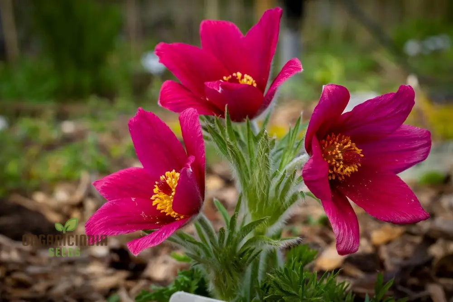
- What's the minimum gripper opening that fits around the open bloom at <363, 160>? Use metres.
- about 0.058 m
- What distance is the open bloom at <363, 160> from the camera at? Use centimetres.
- about 28.2 cm
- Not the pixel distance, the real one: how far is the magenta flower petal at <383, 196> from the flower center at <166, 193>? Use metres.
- about 0.086 m
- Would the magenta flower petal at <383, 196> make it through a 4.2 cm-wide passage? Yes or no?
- yes
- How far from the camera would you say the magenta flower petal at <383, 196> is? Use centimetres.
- about 27.5 cm
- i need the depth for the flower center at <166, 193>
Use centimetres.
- about 28.6 cm
